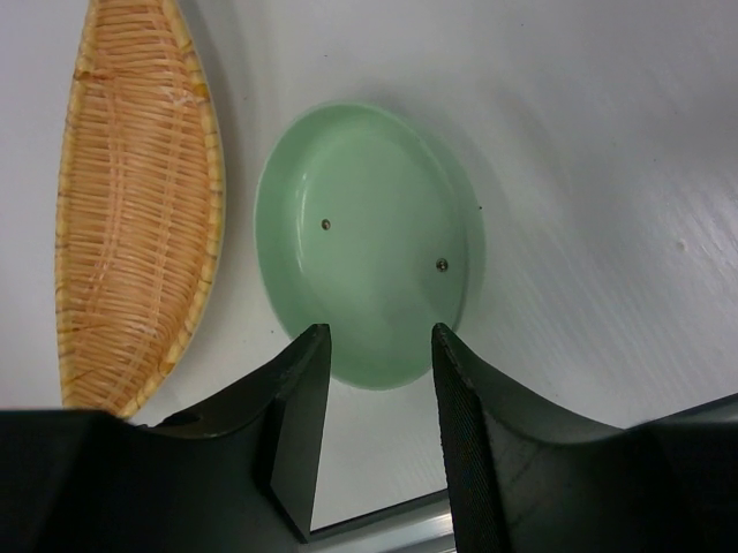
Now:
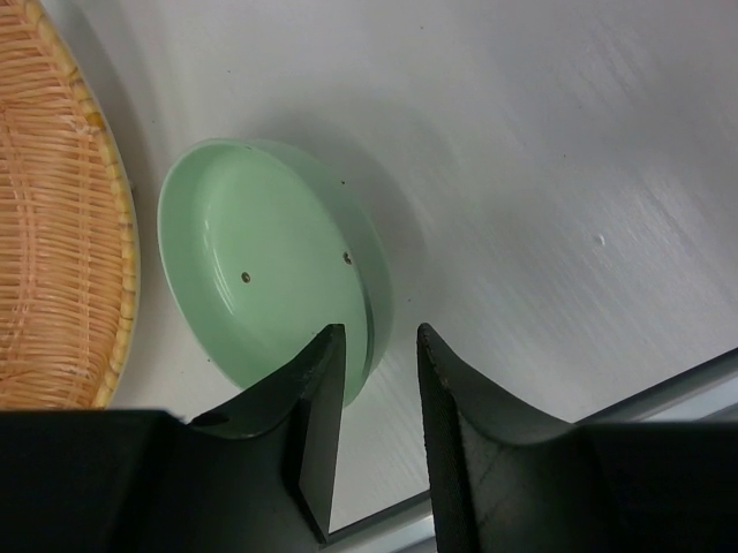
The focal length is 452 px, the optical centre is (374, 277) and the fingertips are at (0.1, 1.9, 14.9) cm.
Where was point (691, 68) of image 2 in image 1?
out of view
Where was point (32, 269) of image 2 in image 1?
[116, 229]
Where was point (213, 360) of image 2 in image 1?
[281, 330]
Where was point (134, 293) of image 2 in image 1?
[215, 257]
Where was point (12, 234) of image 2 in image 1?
[102, 194]
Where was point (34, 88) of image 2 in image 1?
[142, 59]
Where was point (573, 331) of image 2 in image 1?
[646, 336]
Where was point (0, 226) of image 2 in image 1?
[94, 186]
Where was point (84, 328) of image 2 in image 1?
[157, 290]
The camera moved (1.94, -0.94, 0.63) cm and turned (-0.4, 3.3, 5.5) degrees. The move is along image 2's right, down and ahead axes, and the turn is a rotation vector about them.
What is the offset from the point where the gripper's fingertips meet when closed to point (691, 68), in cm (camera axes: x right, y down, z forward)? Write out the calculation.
In image 1: out of view, so can't triangulate
Depth ≈ 14.5 cm
Right of the camera ≈ 10.3 cm
Down from the camera ≈ -6.8 cm
Offset = (right, down, depth) − fingertips = (10.3, -6.8, 14.5) − (0.1, 1.9, 14.9) = (10.2, -8.7, -0.4) cm
Between the fingers? no
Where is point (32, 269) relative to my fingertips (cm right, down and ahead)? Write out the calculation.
In image 1: (116, 229)
Lens distortion: small
With the camera's turn undone = (116, 229) rotated by (0.4, -3.3, -5.5) degrees = (76, 251)
Disparity in x = 76 − 32 = 44 px
Pixels from centre = 76 − 374 = -298 px
Depth = (focal length × move right − pixels from centre × move ahead) ÷ disparity = (452 × 1.94 − (-298) × 0.63) ÷ 44 = (876.88 − (-187.74)) ÷ 44 = 1064.62 ÷ 44 = 24.2 cm
Right of the camera ≈ -18.6 cm
Down from the camera ≈ -0.4 cm
Offset = (right, down, depth) − fingertips = (-18.6, -0.4, 24.2) − (0.1, 1.9, 14.9) = (-18.7, -2.3, 9.3) cm
Between the fingers? no
